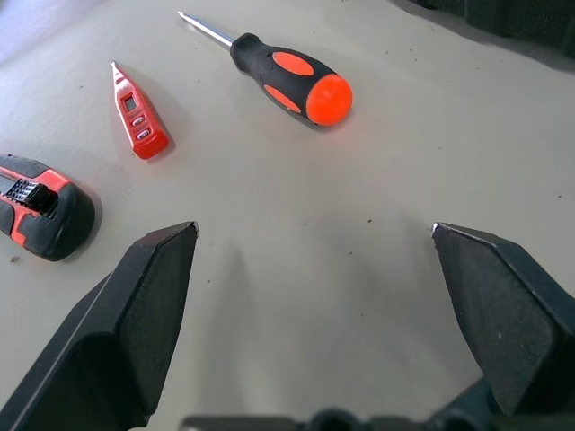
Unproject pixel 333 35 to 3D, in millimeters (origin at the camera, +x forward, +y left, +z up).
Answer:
(174, -23, 89)

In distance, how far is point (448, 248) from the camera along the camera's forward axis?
0.321 ft

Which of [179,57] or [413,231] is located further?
[179,57]

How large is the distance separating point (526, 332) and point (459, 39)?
14.0 cm

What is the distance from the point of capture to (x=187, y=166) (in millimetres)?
155

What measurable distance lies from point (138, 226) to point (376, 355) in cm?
10.3

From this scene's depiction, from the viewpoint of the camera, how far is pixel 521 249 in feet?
0.24

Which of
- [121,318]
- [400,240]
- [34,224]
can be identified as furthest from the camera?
[34,224]

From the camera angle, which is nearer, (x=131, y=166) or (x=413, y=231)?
(x=413, y=231)

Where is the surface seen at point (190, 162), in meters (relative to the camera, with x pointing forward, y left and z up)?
(0.156, 0.042, 0.023)

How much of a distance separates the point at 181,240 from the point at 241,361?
4.3 cm

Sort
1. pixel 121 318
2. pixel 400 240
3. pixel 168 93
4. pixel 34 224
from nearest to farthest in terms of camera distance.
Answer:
pixel 121 318, pixel 400 240, pixel 34 224, pixel 168 93

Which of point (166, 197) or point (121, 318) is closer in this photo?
point (121, 318)

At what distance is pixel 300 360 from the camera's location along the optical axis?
105 millimetres

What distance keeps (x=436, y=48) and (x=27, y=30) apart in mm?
260

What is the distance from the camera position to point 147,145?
0.509 feet

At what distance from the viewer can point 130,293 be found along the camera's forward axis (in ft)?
0.21

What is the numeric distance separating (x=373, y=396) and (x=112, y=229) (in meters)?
0.12

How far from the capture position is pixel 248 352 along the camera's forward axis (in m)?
0.11

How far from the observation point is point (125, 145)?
17.0cm

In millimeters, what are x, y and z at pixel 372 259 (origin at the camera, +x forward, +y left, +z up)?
(114, -27, -14)

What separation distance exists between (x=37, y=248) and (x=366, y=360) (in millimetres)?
131

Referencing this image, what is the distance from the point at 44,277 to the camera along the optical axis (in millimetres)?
142
